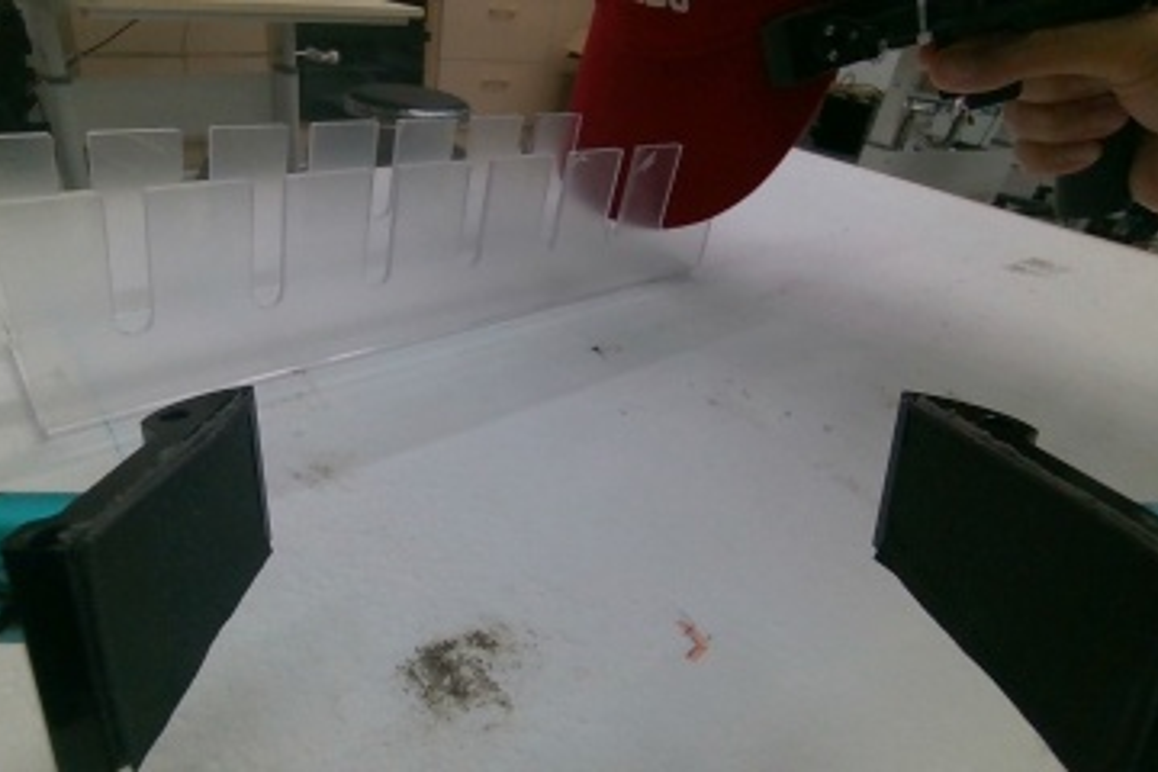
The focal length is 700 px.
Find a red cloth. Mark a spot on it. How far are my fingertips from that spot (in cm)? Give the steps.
Where the fingertips would meet: at (561, 432), depth ≈ 11.4 cm
Red cloth: at (673, 88), depth ≈ 30.1 cm
Forward = object depth − fingertip depth = 30.1 − 11.4 = 18.7 cm
Right of the fingertips ≈ 6.5 cm
Down from the fingertips ≈ -13.6 cm
Distance = √(forward² + right² + down²) = √(18.7² + 6.5² + (-13.6)²) = 24.0 cm
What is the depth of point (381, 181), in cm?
22.5
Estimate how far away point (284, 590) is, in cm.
16.3
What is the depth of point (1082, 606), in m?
0.066
